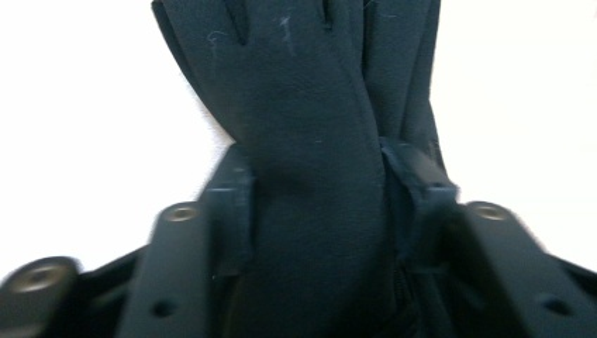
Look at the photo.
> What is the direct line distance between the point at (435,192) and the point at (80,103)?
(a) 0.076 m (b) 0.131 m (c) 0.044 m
(b)
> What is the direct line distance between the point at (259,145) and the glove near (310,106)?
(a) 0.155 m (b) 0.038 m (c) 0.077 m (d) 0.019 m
(d)
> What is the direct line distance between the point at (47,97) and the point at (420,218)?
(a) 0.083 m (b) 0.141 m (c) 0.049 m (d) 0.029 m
(b)
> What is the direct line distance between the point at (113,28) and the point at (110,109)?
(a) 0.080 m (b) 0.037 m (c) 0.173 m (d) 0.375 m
(b)
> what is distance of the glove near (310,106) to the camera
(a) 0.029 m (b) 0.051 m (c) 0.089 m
(c)
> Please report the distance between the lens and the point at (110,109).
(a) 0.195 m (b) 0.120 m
(b)
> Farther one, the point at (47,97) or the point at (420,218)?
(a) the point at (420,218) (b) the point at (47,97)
(b)
